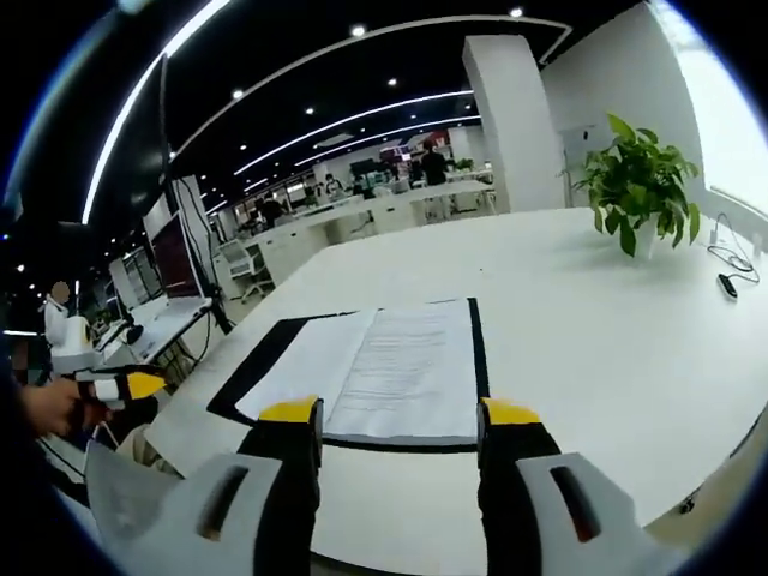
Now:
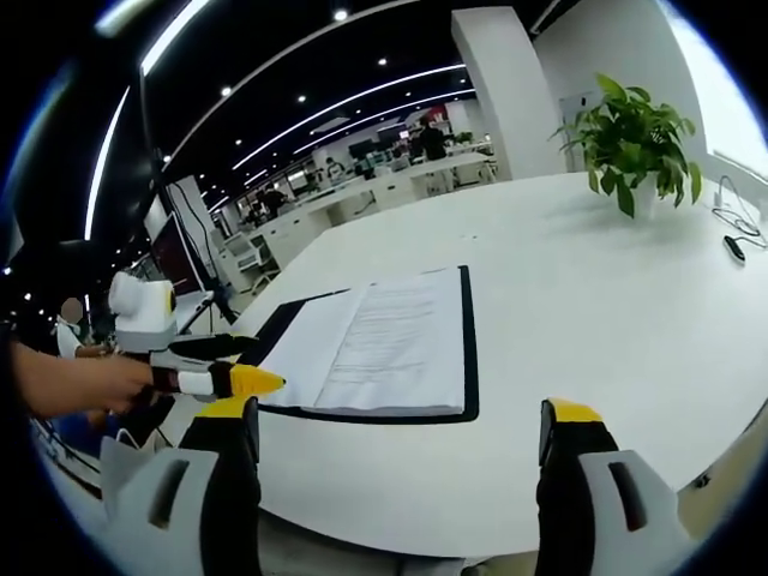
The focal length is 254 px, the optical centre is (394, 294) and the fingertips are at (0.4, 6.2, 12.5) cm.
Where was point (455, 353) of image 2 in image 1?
[468, 384]
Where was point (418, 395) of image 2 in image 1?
[433, 425]
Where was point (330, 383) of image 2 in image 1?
[340, 408]
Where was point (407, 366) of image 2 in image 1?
[421, 395]
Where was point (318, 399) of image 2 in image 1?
[327, 424]
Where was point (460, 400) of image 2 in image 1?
[473, 430]
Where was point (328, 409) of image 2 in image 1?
[339, 435]
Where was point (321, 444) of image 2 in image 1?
[330, 470]
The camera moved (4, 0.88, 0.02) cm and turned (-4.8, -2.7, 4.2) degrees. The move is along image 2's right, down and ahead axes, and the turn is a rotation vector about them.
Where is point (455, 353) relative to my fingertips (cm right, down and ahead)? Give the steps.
Same point in image 1: (468, 384)
Lens distortion: too large to triangulate
Depth ≈ 29.3 cm
Right of the camera ≈ 7.3 cm
Down from the camera ≈ 7.0 cm
Offset = (right, down, depth) − fingertips = (7.3, 7.0, 29.3) − (0.4, 6.2, 12.5) = (6.9, 0.8, 16.8) cm
Between the fingers? no
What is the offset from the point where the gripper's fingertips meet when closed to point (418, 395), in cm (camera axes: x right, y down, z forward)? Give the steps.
Same point in image 1: (433, 425)
Lens distortion: too large to triangulate
Depth ≈ 25.8 cm
Right of the camera ≈ 2.6 cm
Down from the camera ≈ 10.9 cm
Offset = (right, down, depth) − fingertips = (2.6, 10.9, 25.8) − (0.4, 6.2, 12.5) = (2.2, 4.7, 13.3) cm
Between the fingers? no
